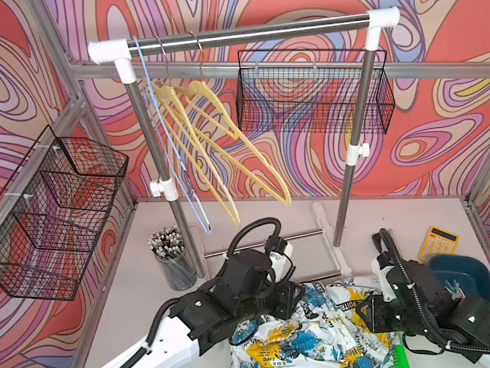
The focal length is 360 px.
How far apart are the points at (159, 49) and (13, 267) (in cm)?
51.2
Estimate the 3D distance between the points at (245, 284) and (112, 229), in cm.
78.7
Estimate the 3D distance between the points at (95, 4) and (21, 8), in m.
0.14
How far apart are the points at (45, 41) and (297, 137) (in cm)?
66.5
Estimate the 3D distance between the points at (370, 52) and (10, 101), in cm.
71.5
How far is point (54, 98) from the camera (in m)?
0.87
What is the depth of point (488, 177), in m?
1.18
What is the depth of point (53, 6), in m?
0.80
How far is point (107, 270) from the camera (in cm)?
109.8
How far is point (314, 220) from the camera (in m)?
1.14
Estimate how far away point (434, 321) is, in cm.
53.1
